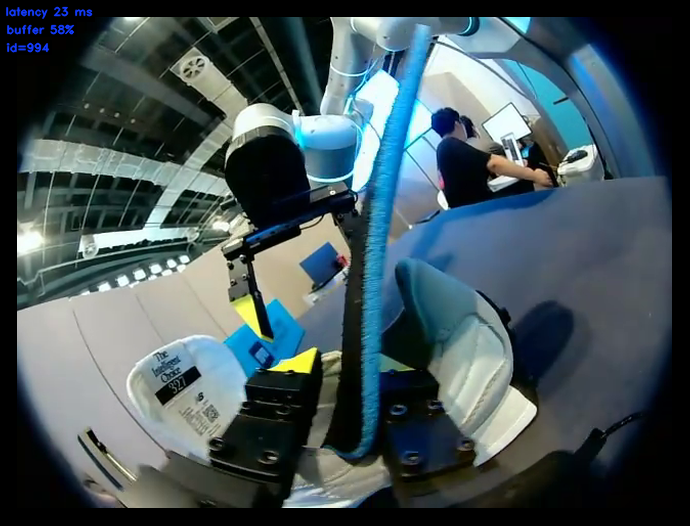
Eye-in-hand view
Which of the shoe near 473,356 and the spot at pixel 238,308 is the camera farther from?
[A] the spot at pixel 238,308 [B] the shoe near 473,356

A

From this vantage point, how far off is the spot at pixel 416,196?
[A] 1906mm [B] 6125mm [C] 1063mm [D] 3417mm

A

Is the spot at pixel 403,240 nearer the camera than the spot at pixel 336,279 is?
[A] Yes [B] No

A

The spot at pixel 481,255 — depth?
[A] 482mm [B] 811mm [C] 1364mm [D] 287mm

D

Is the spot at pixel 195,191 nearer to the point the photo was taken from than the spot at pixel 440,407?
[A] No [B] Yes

A

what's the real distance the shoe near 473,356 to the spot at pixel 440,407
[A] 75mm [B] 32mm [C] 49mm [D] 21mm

B

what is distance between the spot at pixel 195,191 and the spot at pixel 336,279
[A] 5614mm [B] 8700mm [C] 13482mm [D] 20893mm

A

